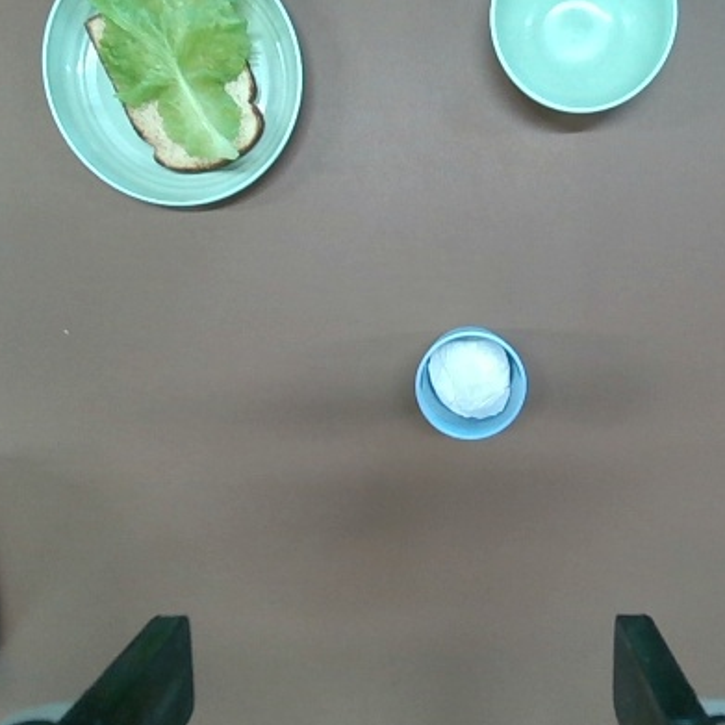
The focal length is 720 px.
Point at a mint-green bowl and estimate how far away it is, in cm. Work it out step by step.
Pixel: (583, 4)
Edges: (490, 13), (675, 13)
Size in pixels = 675 − 490 = 185 px
Actual size ≈ 13.5 cm
Depth = focal length × actual size / size in pixels = 720 × 13.5 / 185 = 52.5 cm
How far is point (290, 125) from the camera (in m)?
0.556
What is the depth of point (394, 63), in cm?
57.1
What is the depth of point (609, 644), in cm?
66.1
